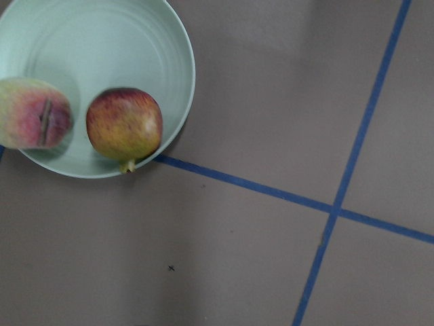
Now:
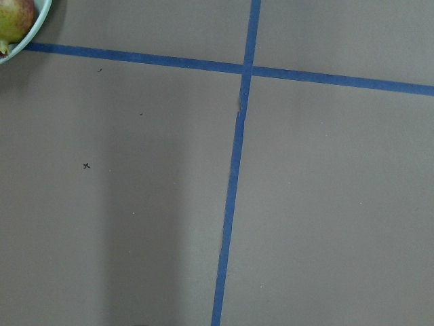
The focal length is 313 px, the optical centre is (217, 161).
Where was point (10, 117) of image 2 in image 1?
[110, 212]
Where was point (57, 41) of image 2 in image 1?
[169, 154]
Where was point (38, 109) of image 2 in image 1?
[138, 209]
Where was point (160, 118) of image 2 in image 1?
[248, 238]
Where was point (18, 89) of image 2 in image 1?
[123, 189]
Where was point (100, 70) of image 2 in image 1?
[202, 186]
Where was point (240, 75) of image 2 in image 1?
[327, 214]
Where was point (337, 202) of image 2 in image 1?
out of view
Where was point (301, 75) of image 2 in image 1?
[381, 224]
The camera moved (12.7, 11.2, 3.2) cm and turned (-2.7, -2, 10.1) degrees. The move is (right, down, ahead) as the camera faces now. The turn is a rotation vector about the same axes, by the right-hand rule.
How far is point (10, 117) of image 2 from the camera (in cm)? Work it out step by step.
In image 1: (110, 212)
Lens distortion: small
Without the rotation = (110, 212) rotated by (2.7, 2, -10.1) degrees = (132, 213)
Parallax in x = 132 - 10 = 122 px
Pixels from centre = 132 - 217 = -85 px
Depth = (focal length · move right - pixels from centre · move ahead) / parallax = (313 · 12.7 - (-85) · 3.2) / 122 = (3975.1 - (-272)) / 122 = 4247.1 / 122 = 34.8 cm
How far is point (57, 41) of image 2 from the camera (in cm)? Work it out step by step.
In image 1: (169, 154)
Lens distortion: small
Without the rotation = (169, 154) rotated by (2.7, 2, -10.1) degrees = (178, 147)
Parallax in x = 178 - 57 = 121 px
Pixels from centre = 178 - 217 = -39 px
Depth = (focal length · move right - pixels from centre · move ahead) / parallax = (313 · 12.7 - (-39) · 3.2) / 121 = (3975.1 - (-124.8)) / 121 = 4099.9 / 121 = 33.9 cm
